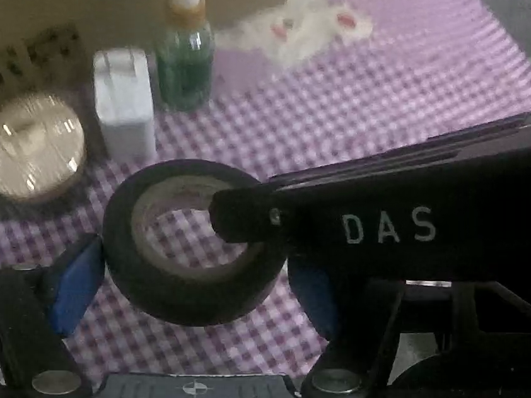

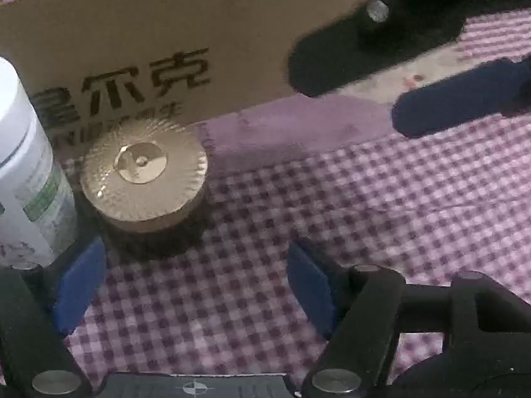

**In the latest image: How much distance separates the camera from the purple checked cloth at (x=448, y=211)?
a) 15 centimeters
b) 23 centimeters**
b

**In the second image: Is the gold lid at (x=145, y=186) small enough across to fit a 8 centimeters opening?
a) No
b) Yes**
b

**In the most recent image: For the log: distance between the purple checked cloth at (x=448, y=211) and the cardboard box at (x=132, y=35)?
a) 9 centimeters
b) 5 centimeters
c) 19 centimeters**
c

